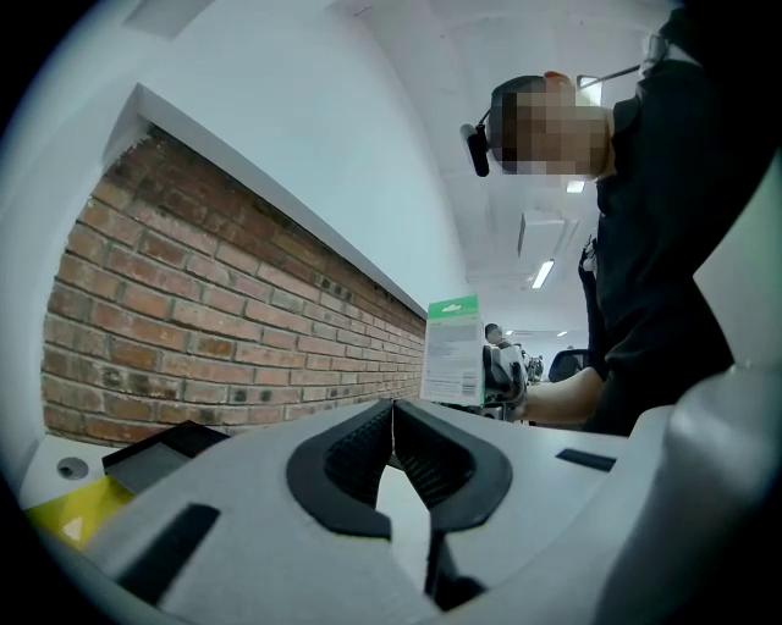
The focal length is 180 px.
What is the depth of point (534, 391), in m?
0.26
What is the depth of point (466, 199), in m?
2.11
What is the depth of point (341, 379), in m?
0.74
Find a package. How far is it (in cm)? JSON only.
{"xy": [452, 379], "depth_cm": 19.0}
